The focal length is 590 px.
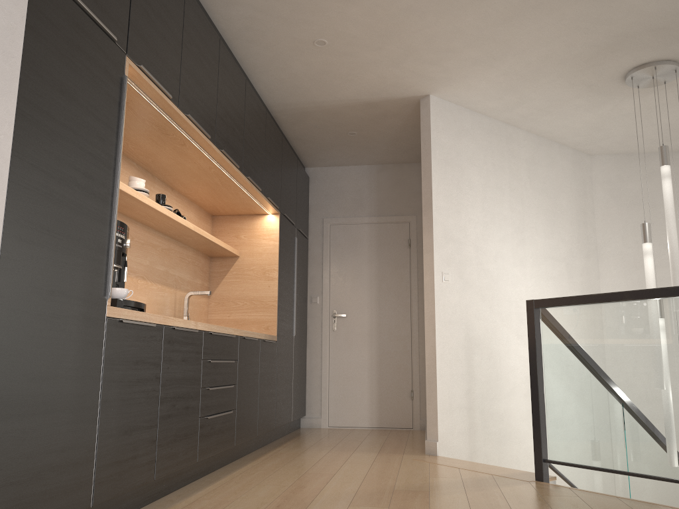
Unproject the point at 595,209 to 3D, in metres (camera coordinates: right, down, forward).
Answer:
(2.53, -0.44, 5.80)

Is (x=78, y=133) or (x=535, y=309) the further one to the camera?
(x=535, y=309)

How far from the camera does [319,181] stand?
6.28 m

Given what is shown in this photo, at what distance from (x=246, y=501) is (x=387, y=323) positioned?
10.9 feet

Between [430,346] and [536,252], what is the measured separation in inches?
59.4

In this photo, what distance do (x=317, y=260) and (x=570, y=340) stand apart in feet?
10.9

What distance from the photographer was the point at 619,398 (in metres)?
2.95

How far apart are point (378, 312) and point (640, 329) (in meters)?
3.23

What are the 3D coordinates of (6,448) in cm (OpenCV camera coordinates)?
(-97, 56, 171)

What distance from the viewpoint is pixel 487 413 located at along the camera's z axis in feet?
14.6

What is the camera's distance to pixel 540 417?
328 centimetres

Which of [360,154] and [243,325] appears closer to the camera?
[243,325]

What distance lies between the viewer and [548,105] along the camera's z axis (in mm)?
4774

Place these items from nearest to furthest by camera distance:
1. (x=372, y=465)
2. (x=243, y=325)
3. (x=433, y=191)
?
1. (x=372, y=465)
2. (x=433, y=191)
3. (x=243, y=325)

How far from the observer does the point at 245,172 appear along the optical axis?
404 centimetres

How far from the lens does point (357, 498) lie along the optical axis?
2800 mm

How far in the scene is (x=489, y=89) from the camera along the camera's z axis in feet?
14.8

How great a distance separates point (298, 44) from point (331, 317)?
9.66ft

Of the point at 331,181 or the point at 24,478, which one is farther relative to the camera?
the point at 331,181

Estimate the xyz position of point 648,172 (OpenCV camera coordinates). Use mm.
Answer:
(3047, -807, 5792)

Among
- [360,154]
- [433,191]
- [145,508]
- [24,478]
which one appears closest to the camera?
[24,478]

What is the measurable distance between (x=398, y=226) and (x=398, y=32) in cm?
260

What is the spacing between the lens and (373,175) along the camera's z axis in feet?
20.4
